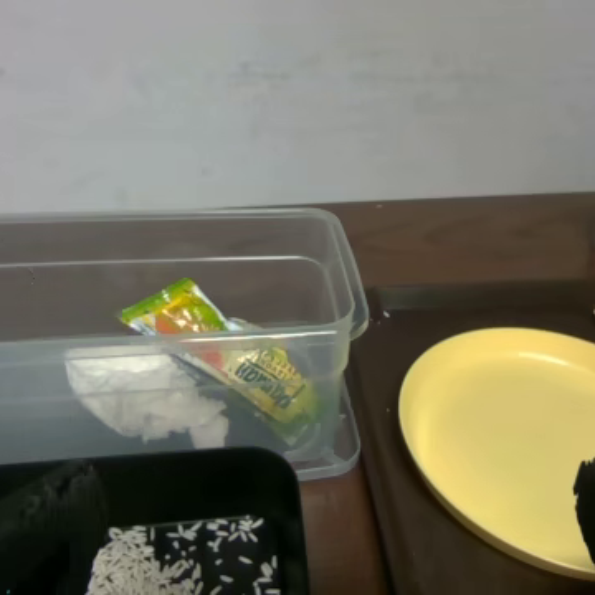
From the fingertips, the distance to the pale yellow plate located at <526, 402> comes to 282 millimeters.
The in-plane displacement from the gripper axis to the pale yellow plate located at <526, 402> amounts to 122 millimeters to the right and 141 millimeters down.
